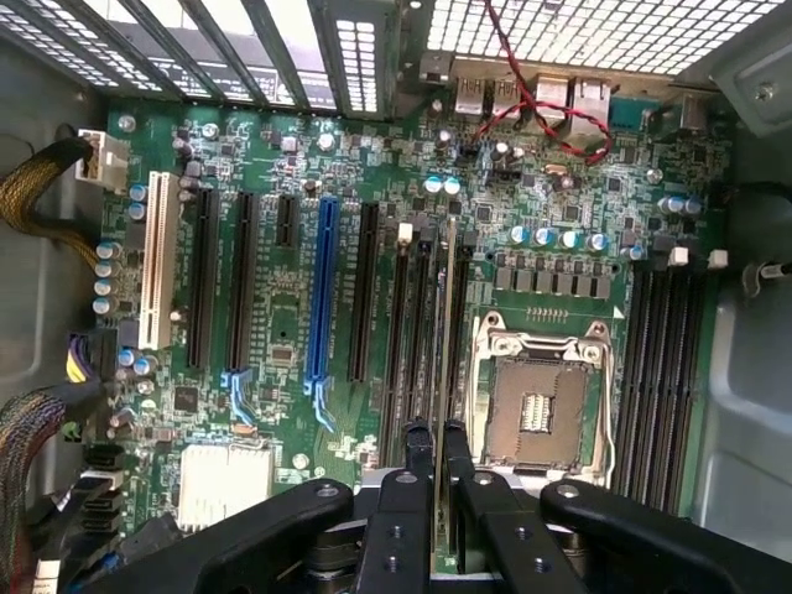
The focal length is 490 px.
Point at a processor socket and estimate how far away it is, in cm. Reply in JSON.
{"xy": [541, 401], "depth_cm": 25.5}
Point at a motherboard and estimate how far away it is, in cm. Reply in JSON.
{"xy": [285, 410], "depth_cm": 25.4}
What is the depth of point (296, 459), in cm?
25.4
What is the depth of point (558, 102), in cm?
22.2
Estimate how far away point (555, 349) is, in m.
0.253
